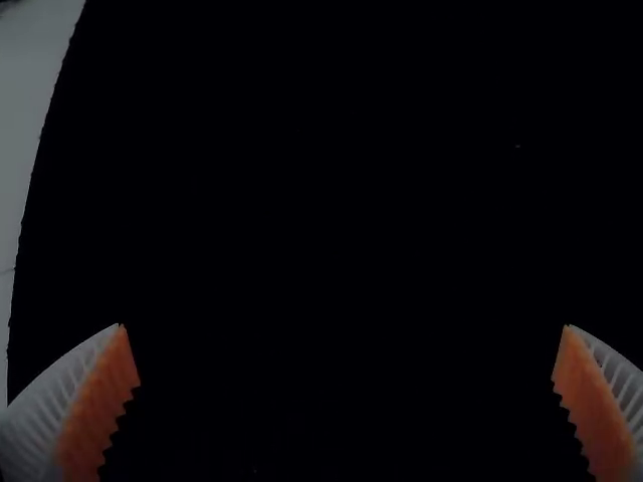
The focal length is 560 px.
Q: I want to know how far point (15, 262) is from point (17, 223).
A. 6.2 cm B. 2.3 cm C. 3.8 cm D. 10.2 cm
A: C. 3.8 cm
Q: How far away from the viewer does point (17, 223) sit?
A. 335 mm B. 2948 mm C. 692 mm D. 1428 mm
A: A. 335 mm
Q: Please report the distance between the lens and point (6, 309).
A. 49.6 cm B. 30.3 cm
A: B. 30.3 cm
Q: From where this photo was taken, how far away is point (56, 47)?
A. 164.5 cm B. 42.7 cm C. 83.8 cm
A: B. 42.7 cm
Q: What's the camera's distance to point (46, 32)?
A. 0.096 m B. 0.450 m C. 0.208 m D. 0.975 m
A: B. 0.450 m
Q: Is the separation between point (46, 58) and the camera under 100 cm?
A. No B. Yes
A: B. Yes
